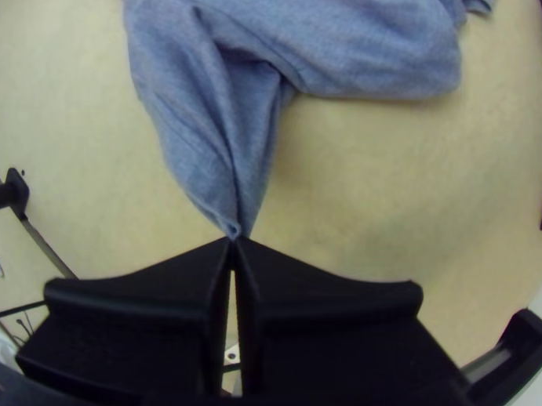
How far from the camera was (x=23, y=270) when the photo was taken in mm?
243

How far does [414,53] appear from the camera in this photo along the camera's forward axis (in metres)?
0.117

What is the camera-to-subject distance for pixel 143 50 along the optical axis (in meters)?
0.111

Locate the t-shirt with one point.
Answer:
(212, 119)

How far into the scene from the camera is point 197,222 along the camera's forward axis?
0.667 ft

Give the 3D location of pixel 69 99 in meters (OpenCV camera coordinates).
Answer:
(-0.182, -0.091, 0.182)

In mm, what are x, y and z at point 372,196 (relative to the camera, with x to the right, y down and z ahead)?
(76, -3, 192)

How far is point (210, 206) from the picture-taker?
10.6 centimetres

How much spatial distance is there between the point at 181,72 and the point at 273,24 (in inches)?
2.47

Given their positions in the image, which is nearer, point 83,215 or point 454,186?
point 454,186

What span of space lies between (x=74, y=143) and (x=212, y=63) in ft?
0.560

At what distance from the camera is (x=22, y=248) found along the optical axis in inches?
9.14

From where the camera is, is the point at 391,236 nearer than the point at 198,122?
No

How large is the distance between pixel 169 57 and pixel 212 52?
2.3cm

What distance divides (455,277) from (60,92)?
41.4 centimetres

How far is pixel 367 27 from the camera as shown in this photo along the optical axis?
0.121 m

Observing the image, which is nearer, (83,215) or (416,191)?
(416,191)

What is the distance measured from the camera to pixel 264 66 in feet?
0.484
